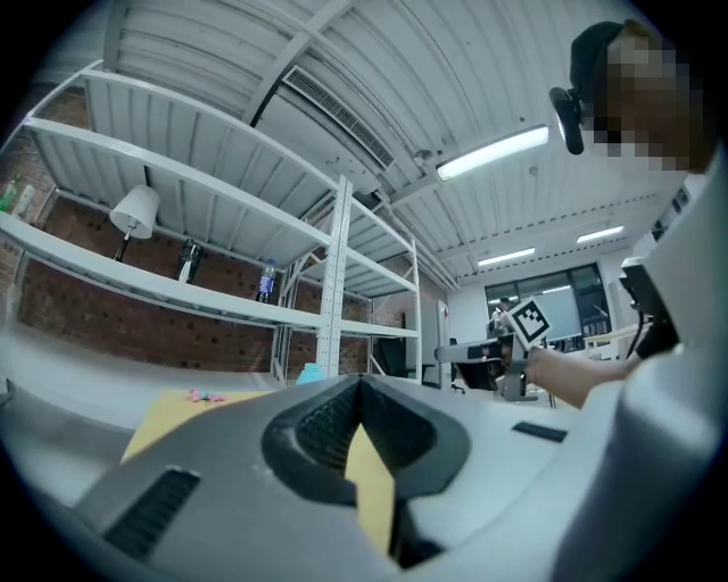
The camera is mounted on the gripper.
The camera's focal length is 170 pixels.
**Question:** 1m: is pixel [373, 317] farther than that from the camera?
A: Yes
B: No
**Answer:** A

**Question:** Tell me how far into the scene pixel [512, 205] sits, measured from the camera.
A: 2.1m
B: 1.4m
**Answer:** A

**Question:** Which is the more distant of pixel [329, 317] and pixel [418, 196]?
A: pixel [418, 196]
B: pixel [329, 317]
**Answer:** A

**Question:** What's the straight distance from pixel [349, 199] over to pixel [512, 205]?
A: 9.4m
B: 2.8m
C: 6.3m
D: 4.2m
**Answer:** B

